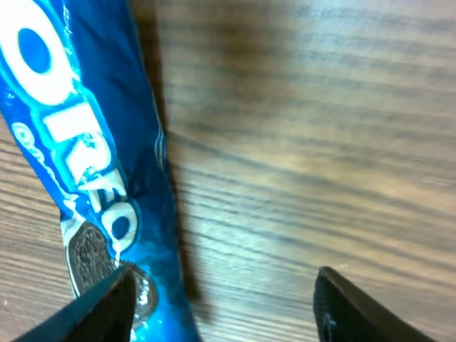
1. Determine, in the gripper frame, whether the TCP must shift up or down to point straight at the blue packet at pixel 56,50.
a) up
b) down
a
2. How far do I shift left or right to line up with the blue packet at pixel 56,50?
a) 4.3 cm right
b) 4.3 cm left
b
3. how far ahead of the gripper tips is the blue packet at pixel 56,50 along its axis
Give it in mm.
13 mm.
